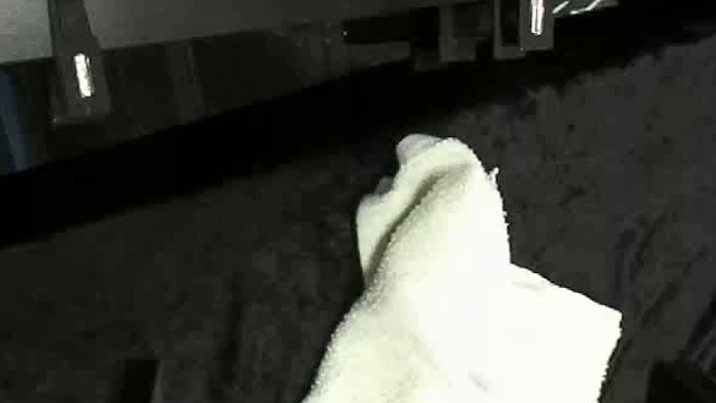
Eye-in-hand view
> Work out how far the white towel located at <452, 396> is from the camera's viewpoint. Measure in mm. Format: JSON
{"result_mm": 476}
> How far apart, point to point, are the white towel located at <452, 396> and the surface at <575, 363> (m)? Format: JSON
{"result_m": 0.088}
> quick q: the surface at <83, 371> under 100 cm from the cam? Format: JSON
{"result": true}
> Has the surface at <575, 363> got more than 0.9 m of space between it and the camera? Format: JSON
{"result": false}
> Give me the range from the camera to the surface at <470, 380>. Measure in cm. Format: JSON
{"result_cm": 47.9}
